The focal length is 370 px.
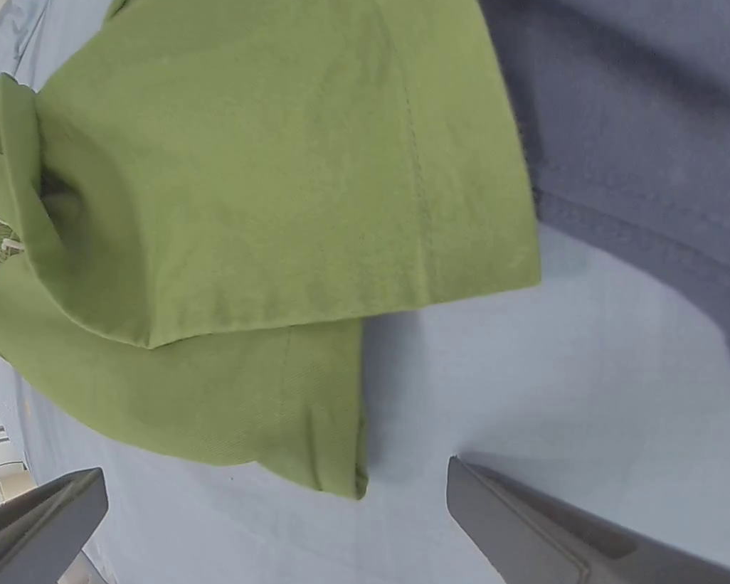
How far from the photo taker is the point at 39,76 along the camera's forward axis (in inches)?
14.41

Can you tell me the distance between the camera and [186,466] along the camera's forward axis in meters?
0.152

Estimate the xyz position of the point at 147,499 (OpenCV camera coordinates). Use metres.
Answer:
(-0.123, 0.127, 0.176)

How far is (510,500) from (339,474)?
46 millimetres

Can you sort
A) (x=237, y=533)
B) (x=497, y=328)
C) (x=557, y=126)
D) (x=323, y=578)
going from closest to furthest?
1. (x=557, y=126)
2. (x=497, y=328)
3. (x=323, y=578)
4. (x=237, y=533)

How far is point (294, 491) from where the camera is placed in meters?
0.119

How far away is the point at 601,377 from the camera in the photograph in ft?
0.252

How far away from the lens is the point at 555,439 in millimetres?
81

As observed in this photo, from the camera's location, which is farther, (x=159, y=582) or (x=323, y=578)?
(x=159, y=582)

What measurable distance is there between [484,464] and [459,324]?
0.036 m

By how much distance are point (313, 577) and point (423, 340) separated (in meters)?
0.098

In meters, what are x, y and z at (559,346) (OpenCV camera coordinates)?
(0.044, 0.012, 0.082)

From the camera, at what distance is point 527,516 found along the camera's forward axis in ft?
0.218

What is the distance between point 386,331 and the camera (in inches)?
4.08

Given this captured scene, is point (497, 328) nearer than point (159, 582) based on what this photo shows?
Yes

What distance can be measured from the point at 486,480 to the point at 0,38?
1.181m

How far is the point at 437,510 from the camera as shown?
0.094 m

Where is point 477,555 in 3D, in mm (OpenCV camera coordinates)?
(34, 70, 88)

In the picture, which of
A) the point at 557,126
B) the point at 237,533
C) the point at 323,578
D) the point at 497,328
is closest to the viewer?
the point at 557,126

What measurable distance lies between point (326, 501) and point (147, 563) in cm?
18.3

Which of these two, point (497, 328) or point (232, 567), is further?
point (232, 567)

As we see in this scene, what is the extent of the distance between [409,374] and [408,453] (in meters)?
0.022

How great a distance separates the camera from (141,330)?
4.83 inches
